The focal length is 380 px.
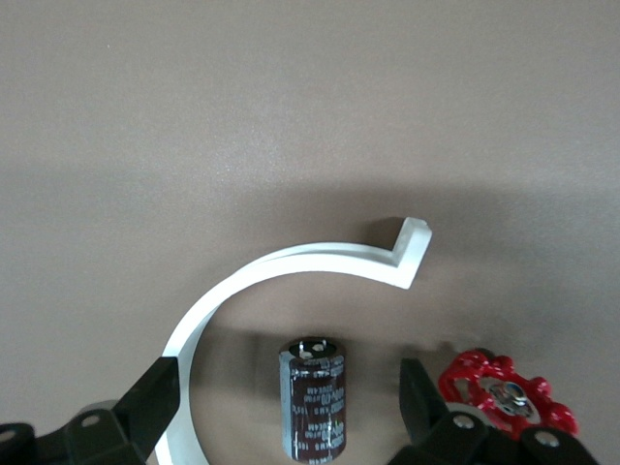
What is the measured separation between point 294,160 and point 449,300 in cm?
9.7

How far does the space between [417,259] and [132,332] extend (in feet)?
0.48

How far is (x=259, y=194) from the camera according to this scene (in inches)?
7.00

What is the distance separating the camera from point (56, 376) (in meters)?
0.20

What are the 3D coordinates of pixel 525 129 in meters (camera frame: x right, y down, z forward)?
(0.093, -0.047, 0.163)

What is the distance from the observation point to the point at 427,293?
17.5 cm

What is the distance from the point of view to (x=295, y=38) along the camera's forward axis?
168mm

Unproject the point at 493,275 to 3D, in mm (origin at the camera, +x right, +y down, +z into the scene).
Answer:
(83, 18, 171)

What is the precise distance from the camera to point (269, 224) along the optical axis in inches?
7.04

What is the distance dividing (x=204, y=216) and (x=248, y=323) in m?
0.06

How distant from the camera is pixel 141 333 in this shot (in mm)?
192

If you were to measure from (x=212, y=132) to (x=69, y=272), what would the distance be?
105mm

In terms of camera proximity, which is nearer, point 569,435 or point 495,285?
point 569,435

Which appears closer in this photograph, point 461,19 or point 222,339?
point 461,19

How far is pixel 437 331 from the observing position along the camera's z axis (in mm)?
177

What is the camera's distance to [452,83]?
0.537 feet

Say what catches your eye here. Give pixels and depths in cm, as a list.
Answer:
- red valve (503, 393): 14.6 cm
- white bracket (291, 267): 15.6 cm
- electrolytic capacitor (313, 397): 15.7 cm

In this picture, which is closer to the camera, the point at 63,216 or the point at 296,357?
the point at 296,357
